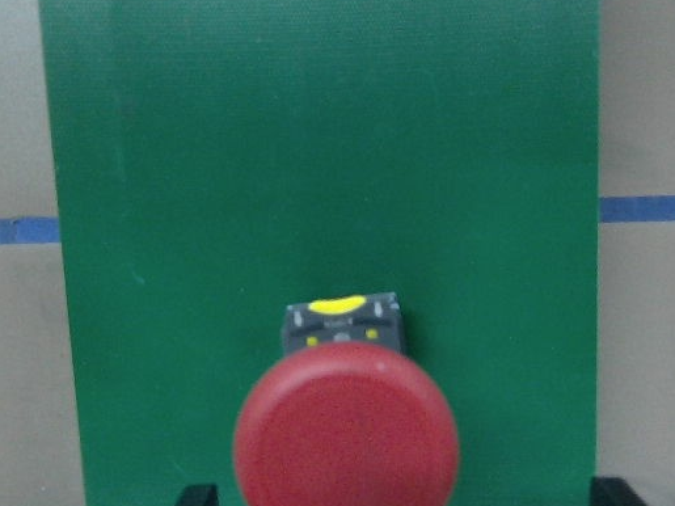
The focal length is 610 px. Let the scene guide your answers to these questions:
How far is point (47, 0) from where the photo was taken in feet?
0.535

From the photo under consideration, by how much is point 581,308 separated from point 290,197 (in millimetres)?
87

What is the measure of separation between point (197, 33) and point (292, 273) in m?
0.069

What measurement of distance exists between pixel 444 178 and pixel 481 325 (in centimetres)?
4.2

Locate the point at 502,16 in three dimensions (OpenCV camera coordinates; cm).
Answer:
(4.4, -6.3, 16.3)

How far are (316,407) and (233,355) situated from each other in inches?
2.01

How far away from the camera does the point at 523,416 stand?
0.565 feet

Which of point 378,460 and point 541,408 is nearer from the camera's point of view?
point 378,460

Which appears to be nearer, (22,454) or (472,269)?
(472,269)

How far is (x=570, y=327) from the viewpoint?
169mm

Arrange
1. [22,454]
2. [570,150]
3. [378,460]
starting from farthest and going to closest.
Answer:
[22,454] > [570,150] > [378,460]

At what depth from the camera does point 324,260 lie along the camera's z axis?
16.9 cm

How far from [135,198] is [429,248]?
0.267 ft

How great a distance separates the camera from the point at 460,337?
17.1cm

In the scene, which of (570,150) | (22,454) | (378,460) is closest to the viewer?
(378,460)

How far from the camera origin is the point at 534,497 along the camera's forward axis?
17.4cm

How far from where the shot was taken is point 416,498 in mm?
128

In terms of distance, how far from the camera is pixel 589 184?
166 mm

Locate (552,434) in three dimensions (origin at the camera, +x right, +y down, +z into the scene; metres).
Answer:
(0.062, 0.052, 0.172)

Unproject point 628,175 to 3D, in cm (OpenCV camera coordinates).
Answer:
(11.4, -3.1, 23.6)

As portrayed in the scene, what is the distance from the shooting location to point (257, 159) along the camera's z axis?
0.549ft
